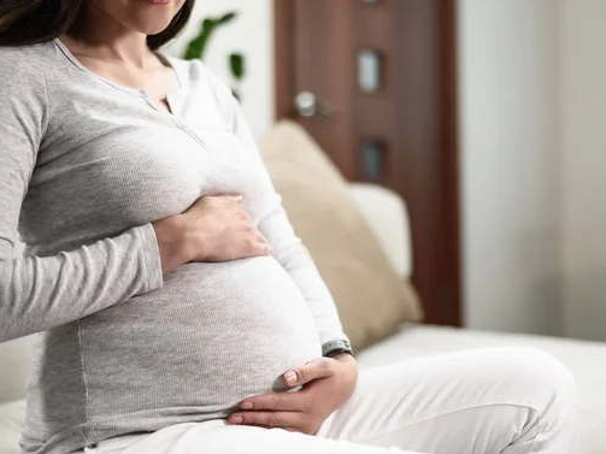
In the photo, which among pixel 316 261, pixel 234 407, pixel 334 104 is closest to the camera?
pixel 234 407

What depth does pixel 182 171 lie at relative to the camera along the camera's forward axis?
1.12 meters

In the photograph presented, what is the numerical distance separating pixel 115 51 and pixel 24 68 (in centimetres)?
17

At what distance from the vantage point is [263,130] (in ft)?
9.21

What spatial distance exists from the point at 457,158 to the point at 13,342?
91.9 inches

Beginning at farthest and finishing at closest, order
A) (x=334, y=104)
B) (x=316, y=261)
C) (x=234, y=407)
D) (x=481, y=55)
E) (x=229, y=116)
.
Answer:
1. (x=481, y=55)
2. (x=334, y=104)
3. (x=316, y=261)
4. (x=229, y=116)
5. (x=234, y=407)

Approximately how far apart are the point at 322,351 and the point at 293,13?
1.85 meters

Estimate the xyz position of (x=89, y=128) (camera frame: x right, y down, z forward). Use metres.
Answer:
(-0.24, -0.11, 1.08)

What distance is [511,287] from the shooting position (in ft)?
12.7

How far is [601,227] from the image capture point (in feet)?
12.7

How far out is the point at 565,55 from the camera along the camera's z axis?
3956mm

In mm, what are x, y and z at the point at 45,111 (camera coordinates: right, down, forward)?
(-282, -127, 1067)

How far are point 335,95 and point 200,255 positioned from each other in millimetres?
2072

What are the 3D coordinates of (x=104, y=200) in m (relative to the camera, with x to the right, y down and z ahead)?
(-0.22, -0.03, 1.07)

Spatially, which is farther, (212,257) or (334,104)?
(334,104)

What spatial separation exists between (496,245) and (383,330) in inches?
70.2

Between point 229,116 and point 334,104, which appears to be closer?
point 229,116

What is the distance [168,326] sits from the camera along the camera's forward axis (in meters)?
1.06

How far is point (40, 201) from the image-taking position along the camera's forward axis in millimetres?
1089

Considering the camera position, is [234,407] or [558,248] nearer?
[234,407]

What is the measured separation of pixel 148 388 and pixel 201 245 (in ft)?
0.55

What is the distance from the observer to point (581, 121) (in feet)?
12.8

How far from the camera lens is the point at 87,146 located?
1081 millimetres
